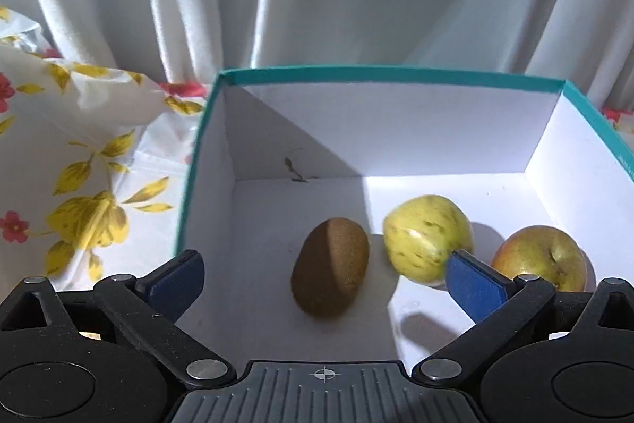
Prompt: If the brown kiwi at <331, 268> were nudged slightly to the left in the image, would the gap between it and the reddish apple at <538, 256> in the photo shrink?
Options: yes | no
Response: no

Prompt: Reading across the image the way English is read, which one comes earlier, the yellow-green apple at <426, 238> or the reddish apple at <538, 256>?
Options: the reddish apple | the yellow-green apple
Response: the yellow-green apple

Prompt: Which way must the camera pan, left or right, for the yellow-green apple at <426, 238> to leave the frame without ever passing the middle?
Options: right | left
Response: left

